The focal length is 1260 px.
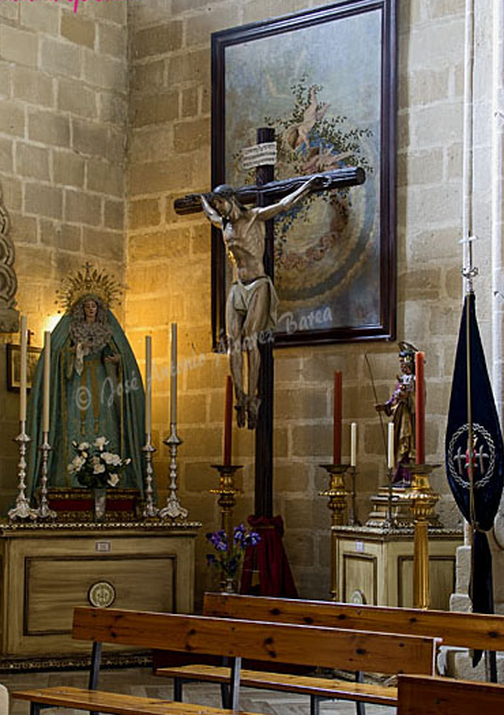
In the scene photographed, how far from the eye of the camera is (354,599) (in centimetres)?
675

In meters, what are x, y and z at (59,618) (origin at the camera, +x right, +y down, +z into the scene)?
(-1.08, 1.47, 7.04)

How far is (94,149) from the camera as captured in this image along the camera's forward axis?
8.94 metres

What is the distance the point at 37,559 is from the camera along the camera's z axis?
23.0ft

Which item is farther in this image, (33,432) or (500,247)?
(33,432)

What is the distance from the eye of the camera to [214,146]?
8631 mm

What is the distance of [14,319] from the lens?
8.14m

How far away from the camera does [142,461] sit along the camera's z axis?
8.00 metres

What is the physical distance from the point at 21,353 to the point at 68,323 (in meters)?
0.35

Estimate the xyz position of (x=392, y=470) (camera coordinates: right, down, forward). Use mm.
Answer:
(751, 602, 6705)

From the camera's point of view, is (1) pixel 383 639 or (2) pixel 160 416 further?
(2) pixel 160 416

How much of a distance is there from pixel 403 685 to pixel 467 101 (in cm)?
410

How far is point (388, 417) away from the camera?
7311 millimetres

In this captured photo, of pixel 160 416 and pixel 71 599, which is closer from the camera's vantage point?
pixel 71 599

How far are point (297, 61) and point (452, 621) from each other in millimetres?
4832

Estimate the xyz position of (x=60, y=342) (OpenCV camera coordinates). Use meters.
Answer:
(-1.19, -0.09, 7.84)

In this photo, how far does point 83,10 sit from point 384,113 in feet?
8.17

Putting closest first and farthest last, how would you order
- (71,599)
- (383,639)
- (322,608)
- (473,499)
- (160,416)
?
1. (383,639)
2. (322,608)
3. (473,499)
4. (71,599)
5. (160,416)

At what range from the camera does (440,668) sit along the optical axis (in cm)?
624

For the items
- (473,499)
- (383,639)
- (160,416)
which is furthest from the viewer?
(160,416)

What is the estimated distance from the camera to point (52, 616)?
702 centimetres

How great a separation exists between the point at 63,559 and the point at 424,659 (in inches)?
143

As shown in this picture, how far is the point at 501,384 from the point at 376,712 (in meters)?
1.71
